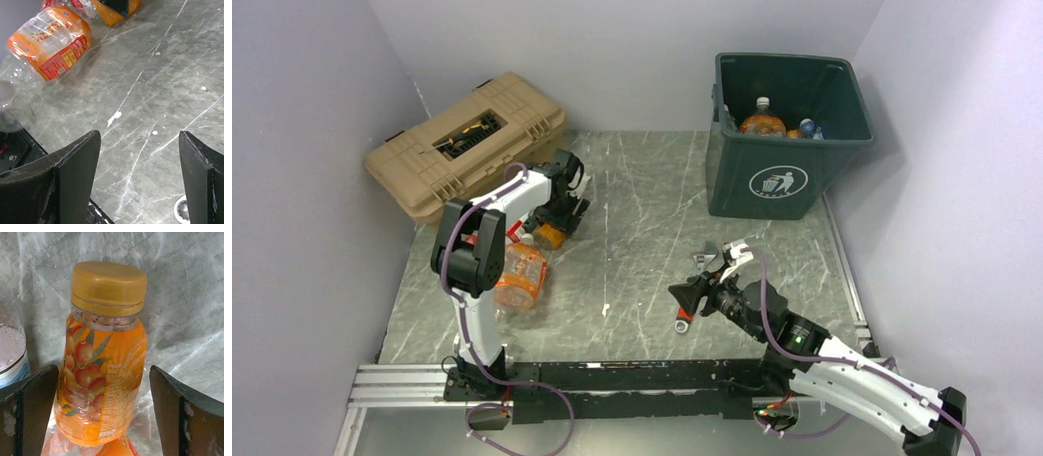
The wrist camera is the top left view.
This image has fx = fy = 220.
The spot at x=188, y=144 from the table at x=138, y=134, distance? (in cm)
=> 22.0 centimeters
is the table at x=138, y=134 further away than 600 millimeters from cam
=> No
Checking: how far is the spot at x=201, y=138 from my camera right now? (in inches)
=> 10.5 inches
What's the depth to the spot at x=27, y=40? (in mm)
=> 430 millimeters
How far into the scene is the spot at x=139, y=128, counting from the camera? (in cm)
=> 32.9 centimeters
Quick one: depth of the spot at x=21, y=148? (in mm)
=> 468 millimeters
